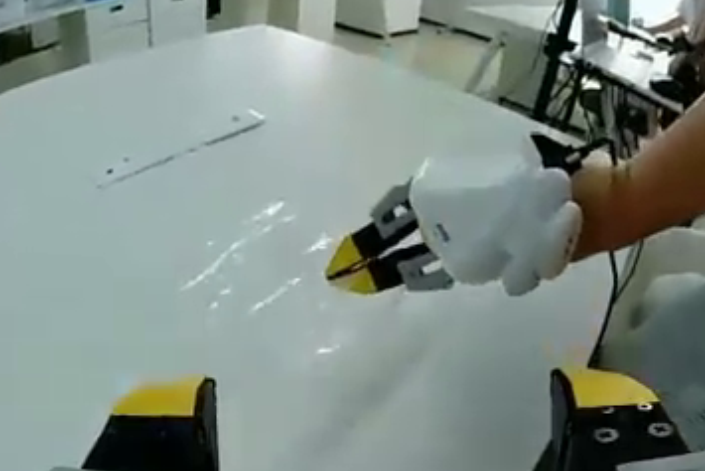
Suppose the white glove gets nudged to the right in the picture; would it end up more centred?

no

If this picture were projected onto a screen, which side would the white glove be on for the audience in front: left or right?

right

